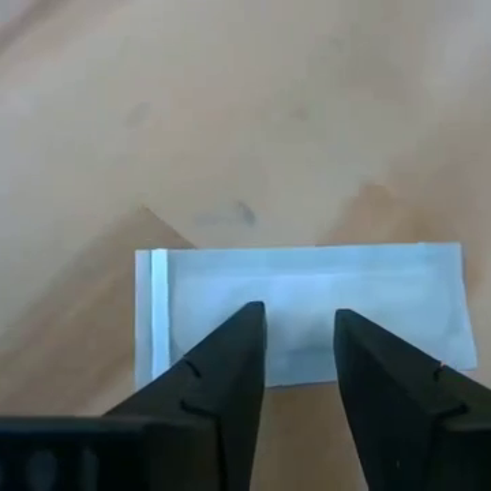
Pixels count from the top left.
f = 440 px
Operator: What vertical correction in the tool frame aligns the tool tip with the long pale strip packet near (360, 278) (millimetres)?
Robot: 8 up
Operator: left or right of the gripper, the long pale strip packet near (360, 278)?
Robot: right
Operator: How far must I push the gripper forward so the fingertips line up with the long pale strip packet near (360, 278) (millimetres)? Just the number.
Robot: 12
